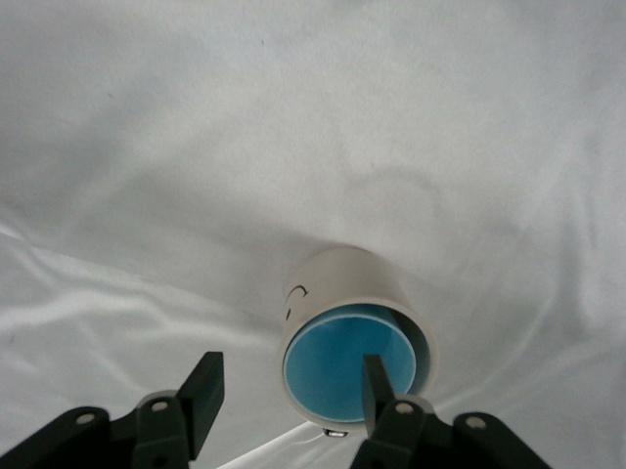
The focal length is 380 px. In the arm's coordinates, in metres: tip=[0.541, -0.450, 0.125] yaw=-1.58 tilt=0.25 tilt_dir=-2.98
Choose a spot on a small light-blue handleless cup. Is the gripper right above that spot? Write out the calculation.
Small light-blue handleless cup: pixel (346, 363)
Going straight down, the gripper lands at: (293, 332)
Gap right in the picture ≈ 0.033 m
Gap up in the picture ≈ -0.054 m
Picture right, in the arm's axes = (cos(yaw), sin(yaw)) = (cos(-1.58), sin(-1.58)) = (-0.009, -1.000)
Picture up, in the arm's axes = (-sin(yaw), cos(yaw)) = (1.000, -0.009)
Move = gap right × picture right + gap up × picture up = 0.033 × (-0.009, -1.000) + (-0.054) × (1.000, -0.009) = (-0.054, -0.033) m
Goal = tip + move = (0.541, -0.450) + (-0.054, -0.033) = (0.487, -0.483) m
Length of the move = √((-0.054)² + (-0.033)²) = 0.063 m
Lined up (within 0.02 m)? 0.063 ≥ 0.02, so no
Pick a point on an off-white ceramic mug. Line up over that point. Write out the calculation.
Off-white ceramic mug: pixel (344, 284)
Going straight down, the gripper lands at: (293, 332)
Gap right in the picture ≈ 0.030 m
Gap up in the picture ≈ 0.017 m
Picture right, in the arm's axes = (cos(yaw), sin(yaw)) = (cos(-1.58), sin(-1.58)) = (-0.009, -1.000)
Picture up, in the arm's axes = (-sin(yaw), cos(yaw)) = (1.000, -0.009)
Move = gap right × picture right + gap up × picture up = 0.030 × (-0.009, -1.000) + 0.017 × (1.000, -0.009) = (0.017, -0.030) m
Goal = tip + move = (0.541, -0.450) + (0.017, -0.030) = (0.558, -0.480) m
Length of the move = √(0.017² + (-0.030)²) = 0.034 m
Lined up before moving (within 0.02 m)? 0.034 ≥ 0.02, so no
